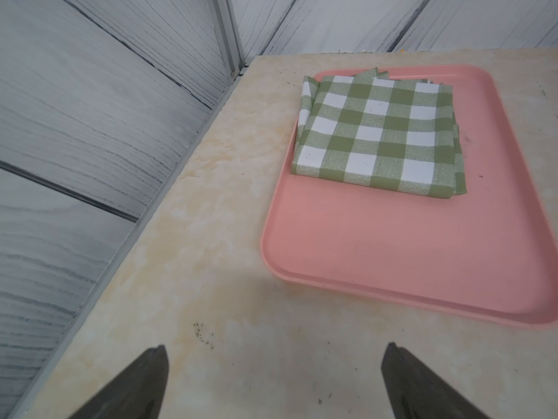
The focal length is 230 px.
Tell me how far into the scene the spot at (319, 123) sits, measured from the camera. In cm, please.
26.5
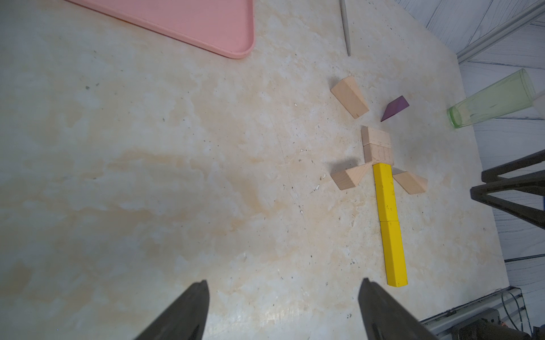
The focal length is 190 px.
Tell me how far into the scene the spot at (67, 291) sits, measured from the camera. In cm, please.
13.6
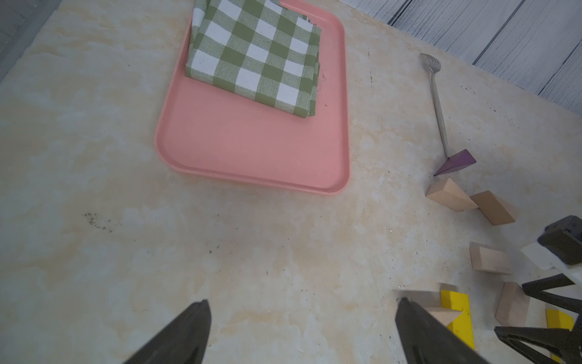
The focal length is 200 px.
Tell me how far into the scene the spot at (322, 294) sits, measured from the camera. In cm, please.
21.8
